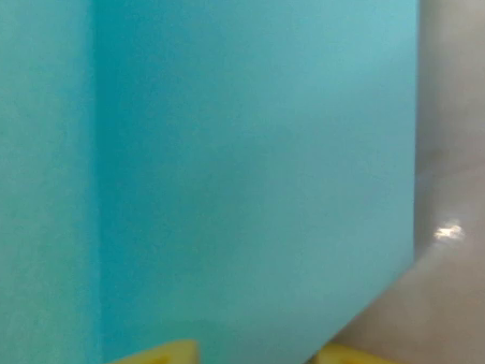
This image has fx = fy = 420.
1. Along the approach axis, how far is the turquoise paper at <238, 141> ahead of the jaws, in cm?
2.3 cm
